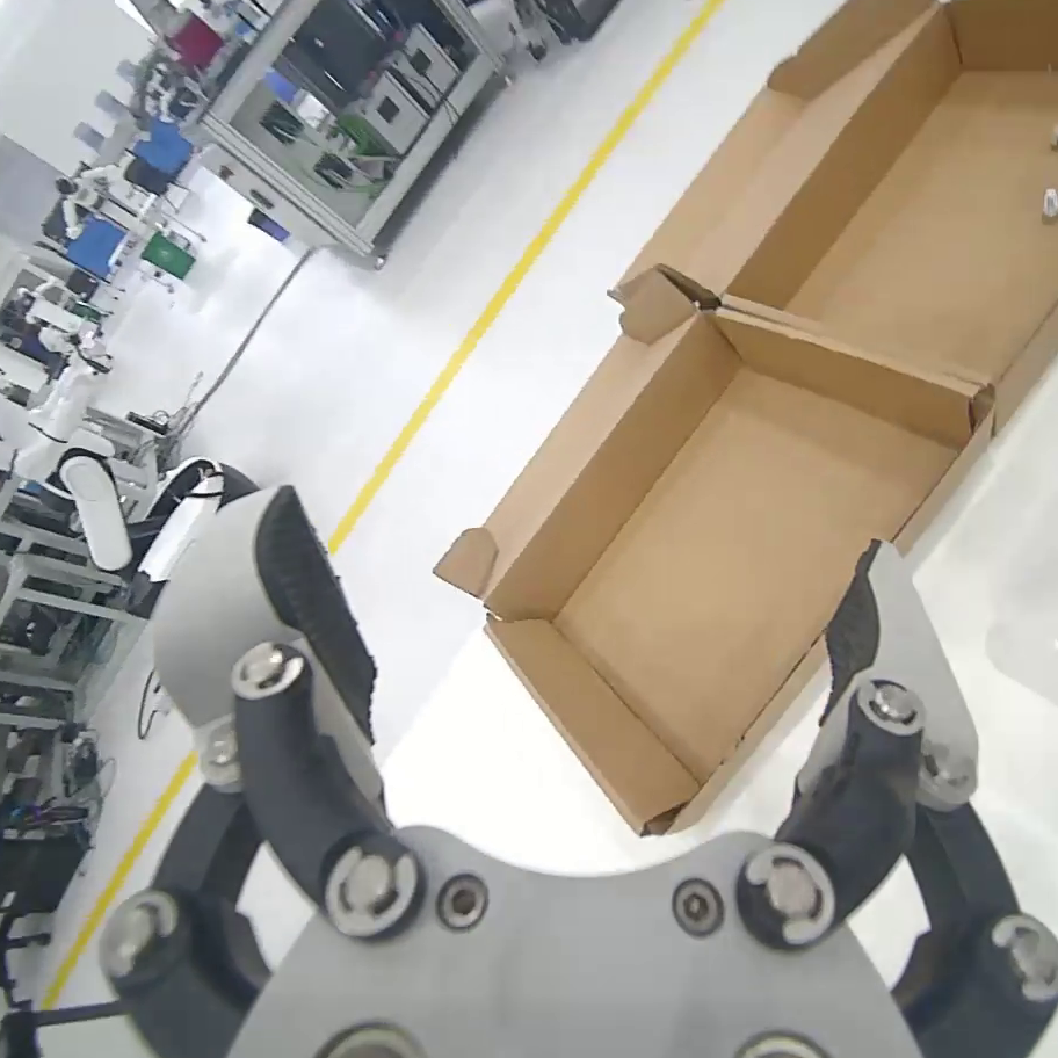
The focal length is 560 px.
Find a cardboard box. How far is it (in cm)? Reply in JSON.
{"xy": [667, 562], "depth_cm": 45.8}
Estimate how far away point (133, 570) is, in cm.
231.2
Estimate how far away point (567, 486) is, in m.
0.470
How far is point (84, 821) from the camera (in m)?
2.570
